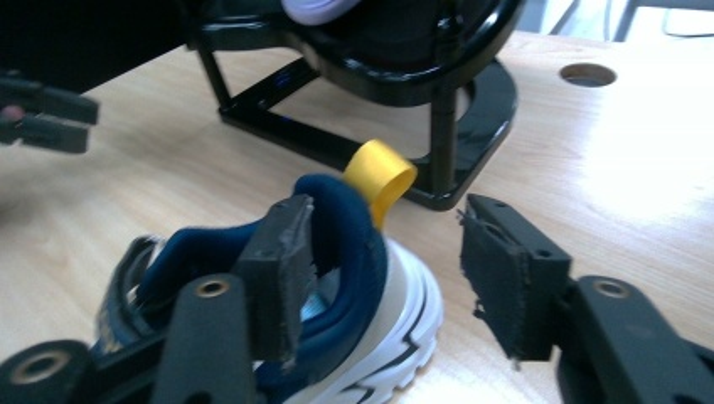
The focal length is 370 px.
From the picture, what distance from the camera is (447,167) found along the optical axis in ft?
0.79

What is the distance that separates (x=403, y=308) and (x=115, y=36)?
0.64 m

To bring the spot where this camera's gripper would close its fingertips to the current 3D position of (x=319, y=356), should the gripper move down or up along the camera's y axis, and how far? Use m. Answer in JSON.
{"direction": "down", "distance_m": 0.047}

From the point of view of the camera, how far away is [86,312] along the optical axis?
0.781 ft

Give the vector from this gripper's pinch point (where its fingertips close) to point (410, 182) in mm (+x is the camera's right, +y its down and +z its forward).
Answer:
(12, -14, 29)

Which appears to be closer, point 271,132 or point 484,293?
point 484,293

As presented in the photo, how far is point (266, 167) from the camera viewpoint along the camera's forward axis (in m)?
0.32

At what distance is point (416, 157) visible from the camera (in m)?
0.30

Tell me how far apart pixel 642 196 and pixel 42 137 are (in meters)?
0.43

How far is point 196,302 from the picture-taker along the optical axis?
2.49 inches

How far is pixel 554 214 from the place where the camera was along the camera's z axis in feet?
0.80

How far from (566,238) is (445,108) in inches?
4.46

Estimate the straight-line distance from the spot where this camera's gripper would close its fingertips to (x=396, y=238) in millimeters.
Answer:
137

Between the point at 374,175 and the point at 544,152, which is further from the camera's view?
the point at 544,152

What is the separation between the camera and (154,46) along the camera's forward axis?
602mm

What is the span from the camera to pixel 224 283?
68 mm

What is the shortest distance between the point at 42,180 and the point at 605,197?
0.49 m

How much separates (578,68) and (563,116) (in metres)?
0.10

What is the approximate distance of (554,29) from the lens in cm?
172.2

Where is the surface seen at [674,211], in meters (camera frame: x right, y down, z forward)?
(0.203, 0.006, 0.232)

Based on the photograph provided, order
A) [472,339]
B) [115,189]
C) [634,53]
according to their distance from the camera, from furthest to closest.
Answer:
[634,53] > [115,189] > [472,339]

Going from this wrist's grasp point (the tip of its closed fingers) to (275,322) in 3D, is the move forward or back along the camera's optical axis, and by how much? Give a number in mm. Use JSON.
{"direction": "back", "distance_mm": 38}

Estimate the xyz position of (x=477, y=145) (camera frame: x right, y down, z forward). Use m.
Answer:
(0.094, -0.043, 0.284)

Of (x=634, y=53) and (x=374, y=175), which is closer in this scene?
(x=374, y=175)

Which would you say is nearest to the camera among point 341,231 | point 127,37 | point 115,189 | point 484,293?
point 484,293

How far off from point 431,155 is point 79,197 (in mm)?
312

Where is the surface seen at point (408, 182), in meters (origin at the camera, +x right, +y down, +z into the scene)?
(0.020, -0.007, 0.141)
